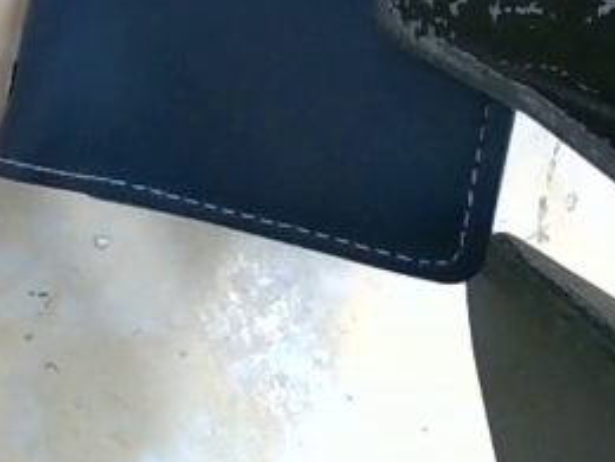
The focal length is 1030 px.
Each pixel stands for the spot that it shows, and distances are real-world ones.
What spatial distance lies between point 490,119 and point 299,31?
0.029 meters

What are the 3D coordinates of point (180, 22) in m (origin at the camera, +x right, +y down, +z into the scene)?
(-0.019, -0.031, 0.150)

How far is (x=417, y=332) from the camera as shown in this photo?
20.8 centimetres

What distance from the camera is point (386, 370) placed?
8.08 inches

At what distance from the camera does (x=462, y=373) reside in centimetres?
21.3

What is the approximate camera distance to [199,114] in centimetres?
14.9

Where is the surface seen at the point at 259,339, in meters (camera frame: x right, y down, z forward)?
(-0.010, 0.020, 0.192)

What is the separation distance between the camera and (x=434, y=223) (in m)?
0.139

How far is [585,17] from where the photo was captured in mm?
117

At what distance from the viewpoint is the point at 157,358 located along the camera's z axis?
0.182 meters

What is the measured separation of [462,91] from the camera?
0.138 metres

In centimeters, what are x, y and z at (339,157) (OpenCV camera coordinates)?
(0.4, -1.0, 14.3)

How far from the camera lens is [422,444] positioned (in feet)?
0.690

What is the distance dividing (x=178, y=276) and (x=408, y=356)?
51 mm

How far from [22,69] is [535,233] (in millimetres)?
113

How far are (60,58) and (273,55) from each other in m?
0.036
